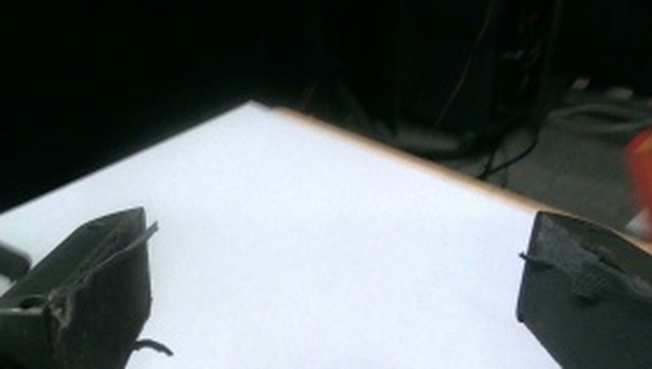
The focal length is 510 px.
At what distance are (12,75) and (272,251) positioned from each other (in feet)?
3.01

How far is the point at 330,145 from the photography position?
640 millimetres

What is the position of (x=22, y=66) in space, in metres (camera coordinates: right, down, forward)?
(-0.669, -0.261, 1.071)

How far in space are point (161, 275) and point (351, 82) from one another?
1.38m

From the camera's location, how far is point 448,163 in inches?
70.44

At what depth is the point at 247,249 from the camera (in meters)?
0.48

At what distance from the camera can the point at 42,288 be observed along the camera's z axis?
6.2 cm

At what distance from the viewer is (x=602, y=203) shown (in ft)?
5.09

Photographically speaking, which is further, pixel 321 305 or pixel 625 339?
pixel 321 305

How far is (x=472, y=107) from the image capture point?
67.60 inches

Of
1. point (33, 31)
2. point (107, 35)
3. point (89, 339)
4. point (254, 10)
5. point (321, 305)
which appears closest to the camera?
point (89, 339)

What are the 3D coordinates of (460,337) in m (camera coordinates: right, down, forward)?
(0.099, 0.113, 0.375)

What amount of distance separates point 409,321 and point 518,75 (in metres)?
1.65

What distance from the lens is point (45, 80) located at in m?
1.12

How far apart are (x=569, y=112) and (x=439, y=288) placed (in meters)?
1.85

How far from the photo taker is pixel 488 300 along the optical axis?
1.326ft

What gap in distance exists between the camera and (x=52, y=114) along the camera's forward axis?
3.780 feet

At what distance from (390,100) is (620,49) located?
39.51 inches

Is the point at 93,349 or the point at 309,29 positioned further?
the point at 309,29

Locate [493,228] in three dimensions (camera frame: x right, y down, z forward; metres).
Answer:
(0.154, 0.042, 0.480)

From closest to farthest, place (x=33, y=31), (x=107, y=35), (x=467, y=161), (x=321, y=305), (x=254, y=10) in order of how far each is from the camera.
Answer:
(x=321, y=305)
(x=33, y=31)
(x=107, y=35)
(x=254, y=10)
(x=467, y=161)

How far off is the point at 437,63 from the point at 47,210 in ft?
4.19

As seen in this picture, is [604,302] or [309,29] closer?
[604,302]
